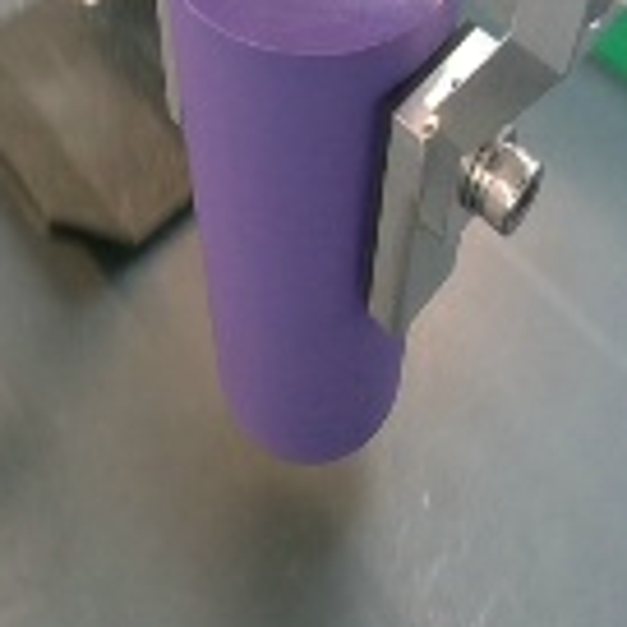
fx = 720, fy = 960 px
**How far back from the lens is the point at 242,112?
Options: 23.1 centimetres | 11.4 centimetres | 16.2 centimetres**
11.4 centimetres

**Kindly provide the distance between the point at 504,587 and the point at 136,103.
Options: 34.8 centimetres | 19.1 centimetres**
19.1 centimetres

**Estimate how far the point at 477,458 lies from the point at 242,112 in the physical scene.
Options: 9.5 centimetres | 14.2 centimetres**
14.2 centimetres

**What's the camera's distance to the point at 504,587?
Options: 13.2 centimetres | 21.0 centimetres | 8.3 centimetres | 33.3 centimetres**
21.0 centimetres

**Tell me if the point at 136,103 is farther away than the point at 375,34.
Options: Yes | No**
Yes

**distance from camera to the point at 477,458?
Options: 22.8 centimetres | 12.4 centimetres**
22.8 centimetres

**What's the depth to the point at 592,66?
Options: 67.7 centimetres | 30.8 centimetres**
30.8 centimetres

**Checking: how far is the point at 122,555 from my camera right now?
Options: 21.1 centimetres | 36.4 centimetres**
21.1 centimetres

